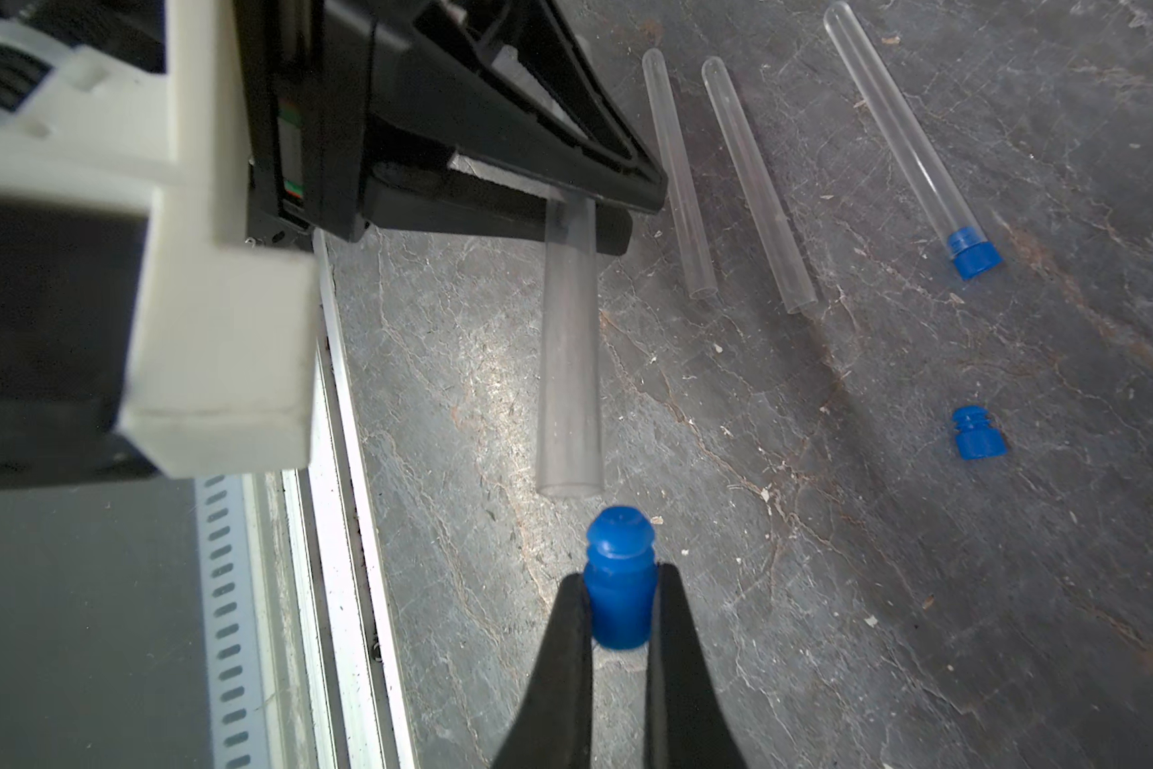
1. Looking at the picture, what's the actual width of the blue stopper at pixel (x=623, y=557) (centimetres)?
1.4cm
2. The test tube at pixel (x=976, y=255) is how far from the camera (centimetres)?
20.7cm
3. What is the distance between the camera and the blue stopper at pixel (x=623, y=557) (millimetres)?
87mm
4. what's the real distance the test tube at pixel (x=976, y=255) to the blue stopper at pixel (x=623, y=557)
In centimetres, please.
22.0cm
